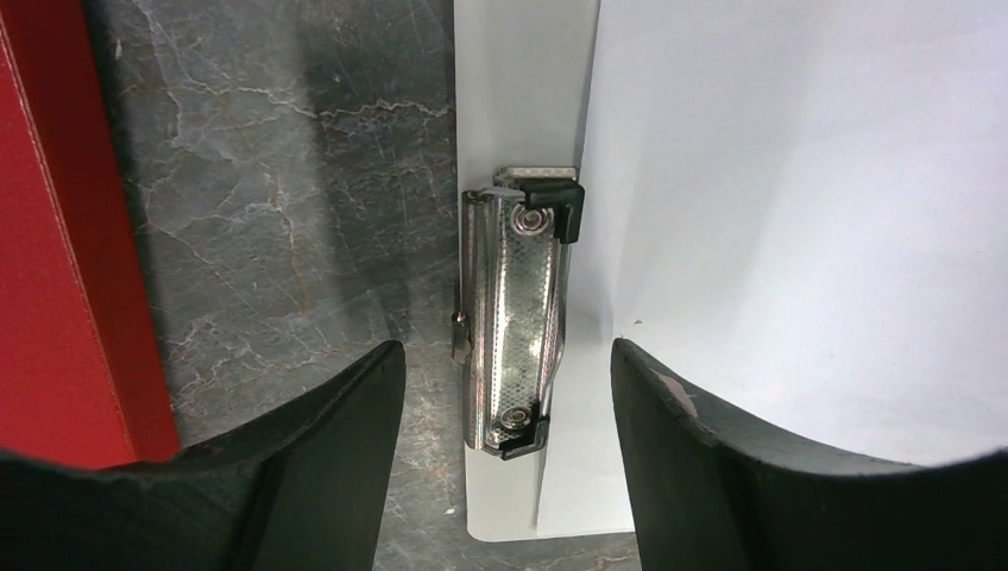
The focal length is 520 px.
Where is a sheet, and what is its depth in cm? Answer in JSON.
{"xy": [792, 249], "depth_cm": 14.6}
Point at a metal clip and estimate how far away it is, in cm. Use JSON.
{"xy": [523, 213], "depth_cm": 12.5}
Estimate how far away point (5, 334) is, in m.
0.117
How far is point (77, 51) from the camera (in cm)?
9.9
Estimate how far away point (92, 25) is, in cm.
10.3
